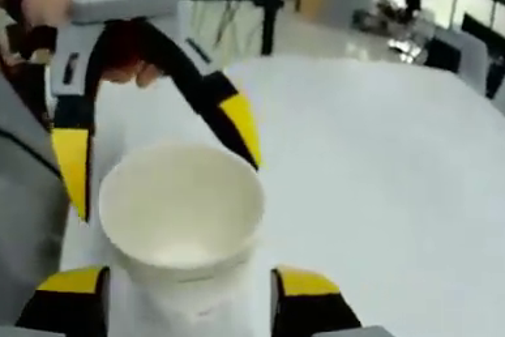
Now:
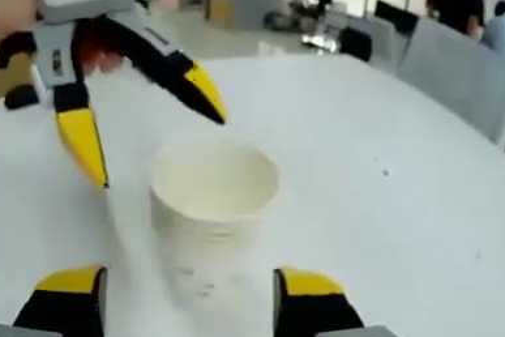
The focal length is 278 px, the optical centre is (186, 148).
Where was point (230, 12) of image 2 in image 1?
[319, 6]
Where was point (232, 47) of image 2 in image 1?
[322, 42]
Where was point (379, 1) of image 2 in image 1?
[465, 14]
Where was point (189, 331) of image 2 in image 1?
[386, 325]
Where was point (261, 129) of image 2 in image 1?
[407, 139]
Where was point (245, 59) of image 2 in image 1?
[369, 62]
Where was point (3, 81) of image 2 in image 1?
hidden
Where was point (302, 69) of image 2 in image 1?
[418, 82]
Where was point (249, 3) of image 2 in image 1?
out of view
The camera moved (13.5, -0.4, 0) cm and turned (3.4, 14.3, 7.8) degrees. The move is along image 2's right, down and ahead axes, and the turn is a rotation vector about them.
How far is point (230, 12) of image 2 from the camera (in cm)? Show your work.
Same point in image 1: (319, 6)
Lens distortion: too large to triangulate
Depth by eye: about 456.4 cm
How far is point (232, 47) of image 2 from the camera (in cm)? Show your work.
Same point in image 1: (322, 42)
Lens distortion: too large to triangulate
Depth by eye: about 390.8 cm
